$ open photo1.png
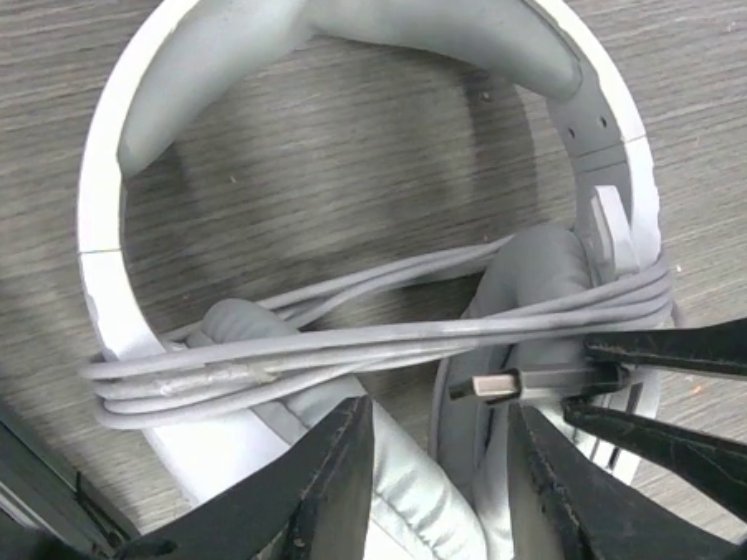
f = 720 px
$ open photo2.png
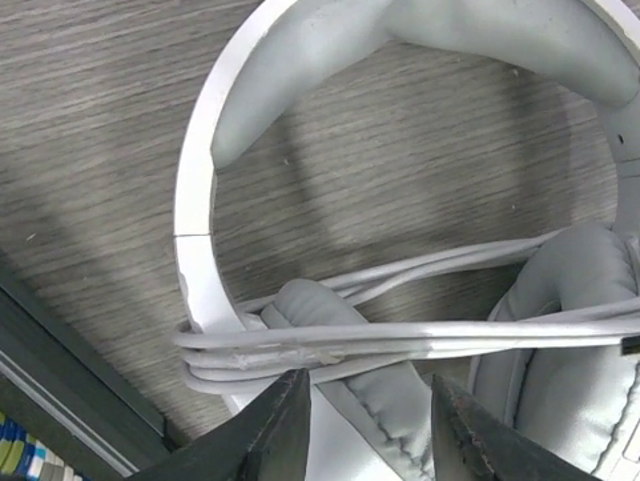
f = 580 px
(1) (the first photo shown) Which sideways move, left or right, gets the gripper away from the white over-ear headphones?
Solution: right
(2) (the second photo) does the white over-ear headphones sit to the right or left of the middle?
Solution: right
